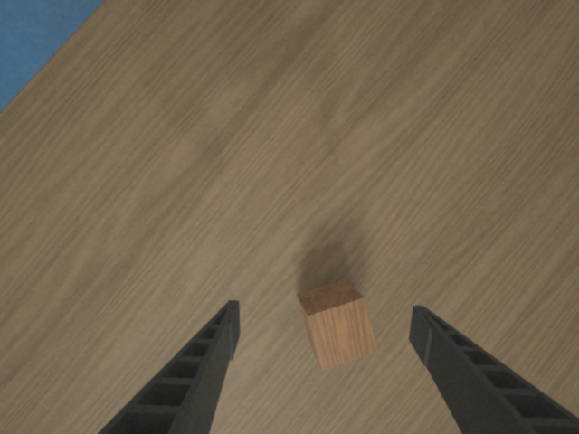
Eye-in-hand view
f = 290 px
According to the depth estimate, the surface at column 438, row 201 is 217 mm from the camera.
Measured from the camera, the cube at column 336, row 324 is 173 mm away.
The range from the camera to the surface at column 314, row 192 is 201 mm.
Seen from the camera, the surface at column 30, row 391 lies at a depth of 182 mm.
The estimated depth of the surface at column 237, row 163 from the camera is 191 mm.
